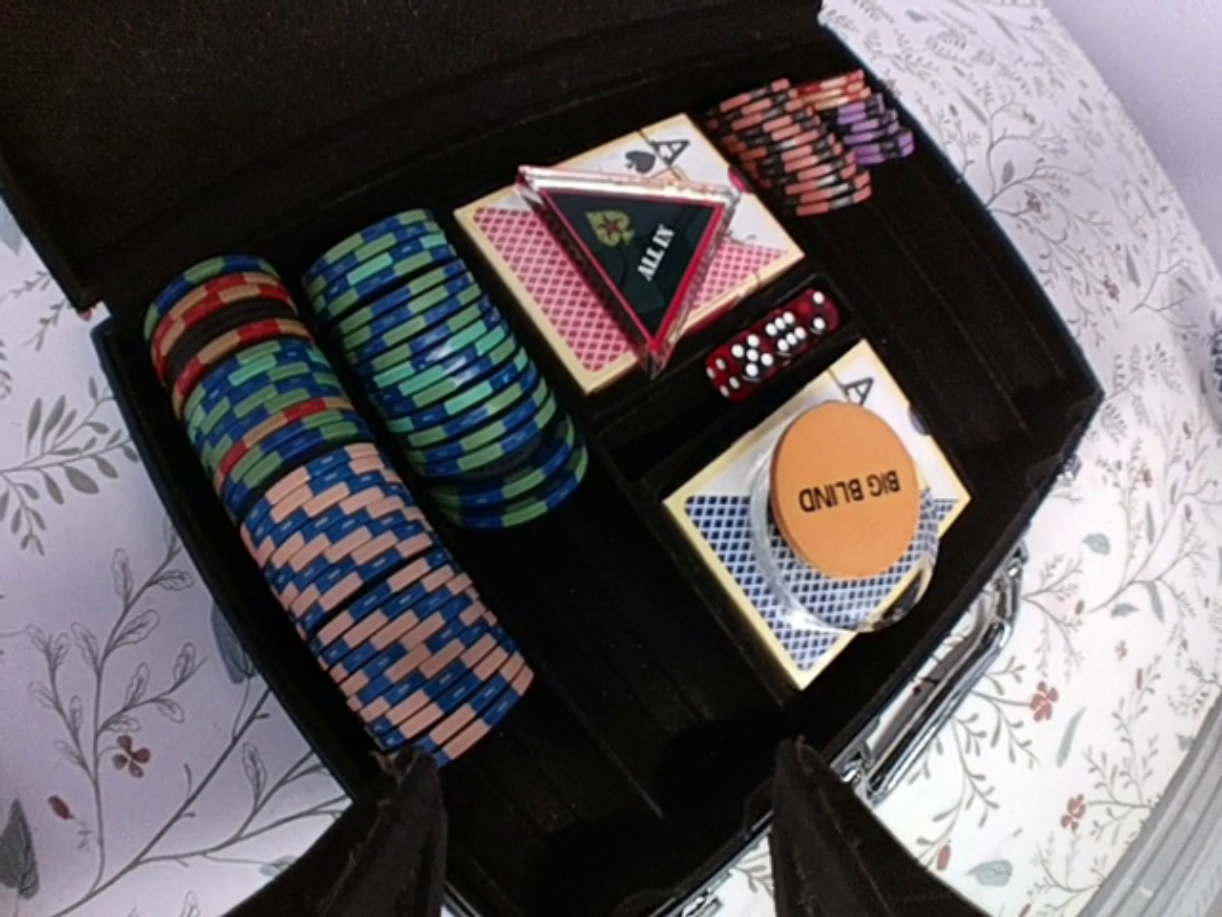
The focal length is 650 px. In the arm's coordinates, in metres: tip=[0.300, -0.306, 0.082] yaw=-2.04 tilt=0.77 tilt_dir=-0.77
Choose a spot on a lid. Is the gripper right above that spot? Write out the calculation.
Lid: pixel (167, 128)
Where the gripper would land: (540, 726)
Offset right in the image ≈ -0.105 m
Offset up in the image ≈ 0.130 m
Image right, in the arm's axes = (cos(yaw), sin(yaw)) = (cos(-2.04), sin(-2.04)) = (-0.452, -0.892)
Image up, in the arm's axes = (-sin(yaw), cos(yaw)) = (0.892, -0.452)
Move = offset right * image right + offset up * image up = -0.105 * (-0.452, -0.892) + 0.130 * (0.892, -0.452) = (0.163, 0.035) m
Target = tip + move = (0.300, -0.306) + (0.163, 0.035) = (0.463, -0.271) m
Length of the move = sqrt(0.163^2 + 0.035^2) = 0.167 m
Lined up (within 0.02 m)? 0.167 >= 0.02, so no
